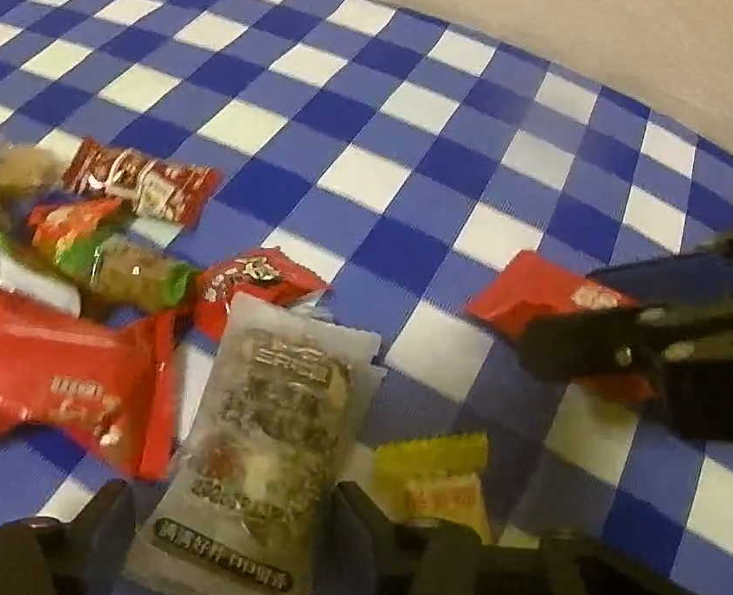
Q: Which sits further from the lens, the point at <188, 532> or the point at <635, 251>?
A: That would be the point at <635, 251>.
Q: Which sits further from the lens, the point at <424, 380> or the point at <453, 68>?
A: That would be the point at <453, 68>.
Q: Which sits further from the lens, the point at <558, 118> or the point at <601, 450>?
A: That would be the point at <558, 118>.
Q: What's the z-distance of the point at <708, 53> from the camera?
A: The depth is 26.7 centimetres.
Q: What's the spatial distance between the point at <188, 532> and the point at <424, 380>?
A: approx 8.2 centimetres
